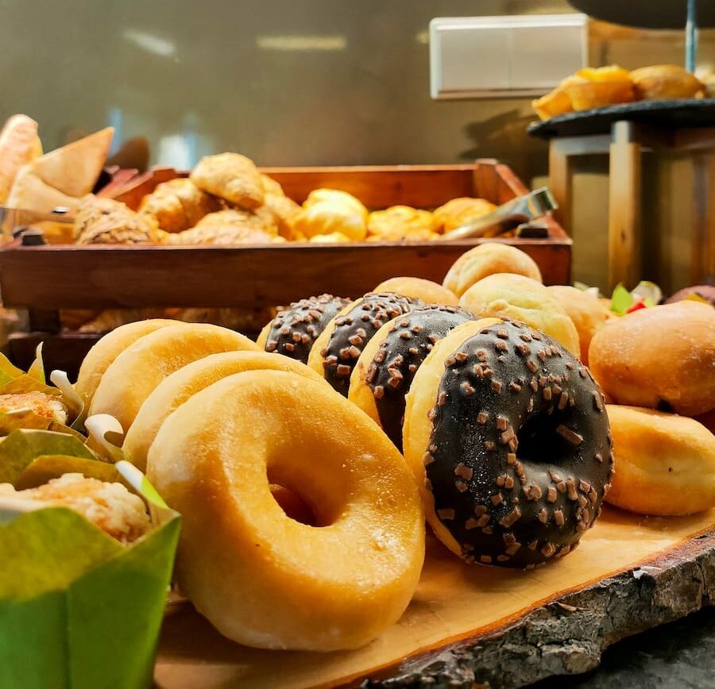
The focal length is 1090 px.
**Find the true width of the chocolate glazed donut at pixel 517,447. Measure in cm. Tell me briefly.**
Somewhere near 8.5 cm.

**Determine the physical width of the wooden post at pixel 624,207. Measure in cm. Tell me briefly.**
Around 2.5 cm across.

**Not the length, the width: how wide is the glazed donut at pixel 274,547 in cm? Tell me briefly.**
Somewhere near 9.4 cm.

